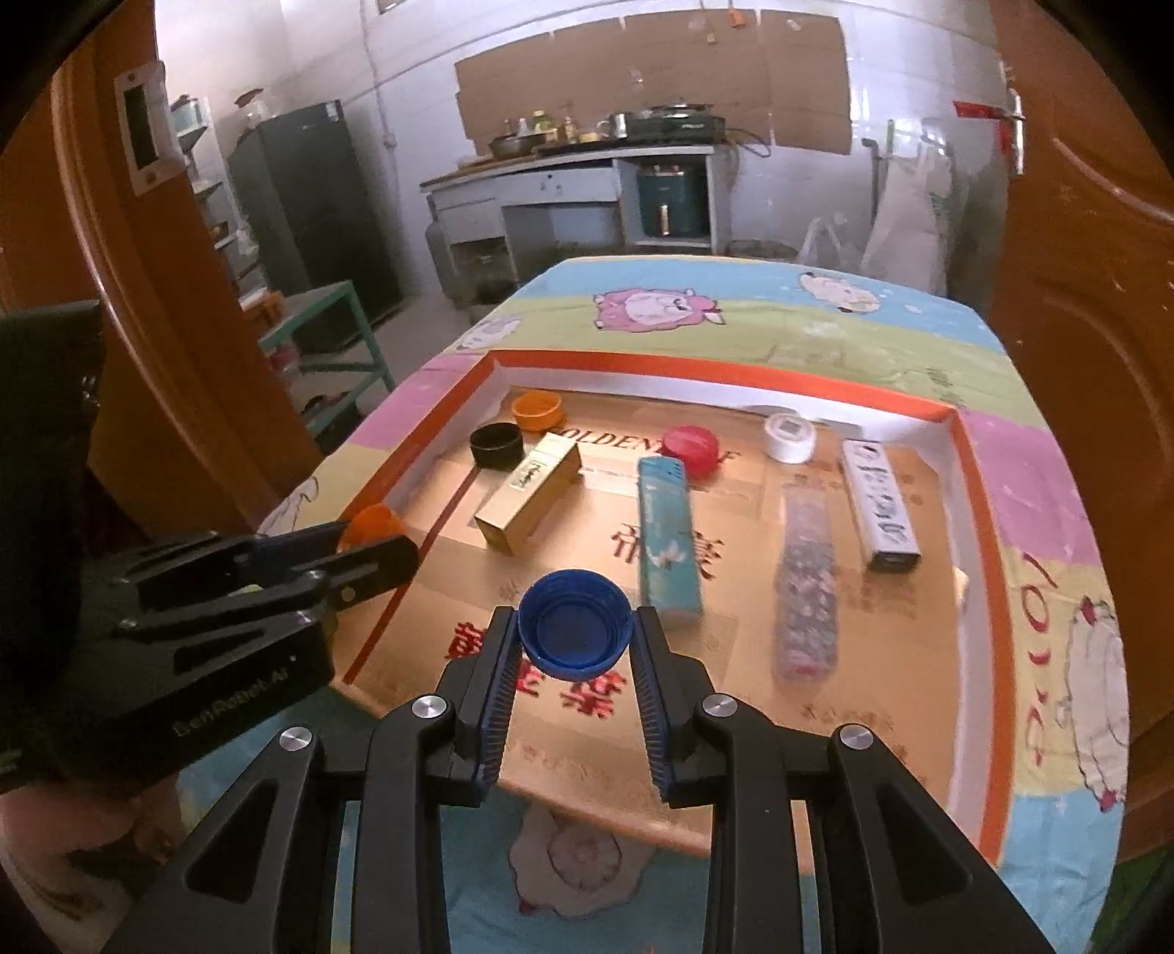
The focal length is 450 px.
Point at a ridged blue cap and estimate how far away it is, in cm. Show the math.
Position in the image: (574, 633)
Edge pixels: (575, 569), (575, 682)
Span in pixels = 682 − 569 = 113 px
Physical span ≈ 3.1 cm
Distance = focal length × physical span ÷ span in pixels = 450 × 3.1 ÷ 113 = 12.3 cm
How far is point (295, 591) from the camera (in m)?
0.108
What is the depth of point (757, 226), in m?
1.528
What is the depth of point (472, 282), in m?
1.911
